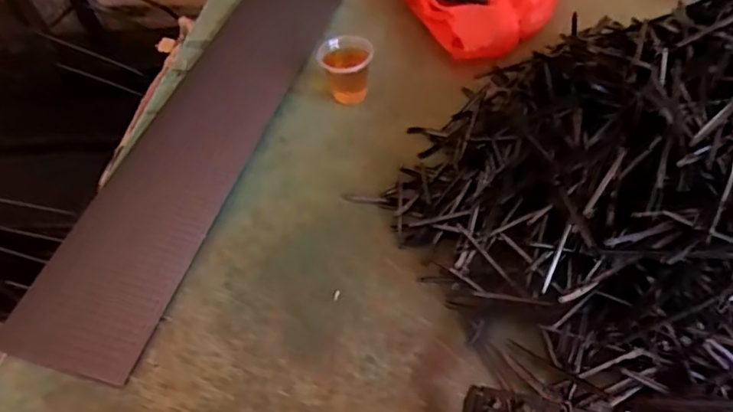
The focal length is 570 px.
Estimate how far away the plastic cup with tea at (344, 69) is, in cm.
67.3
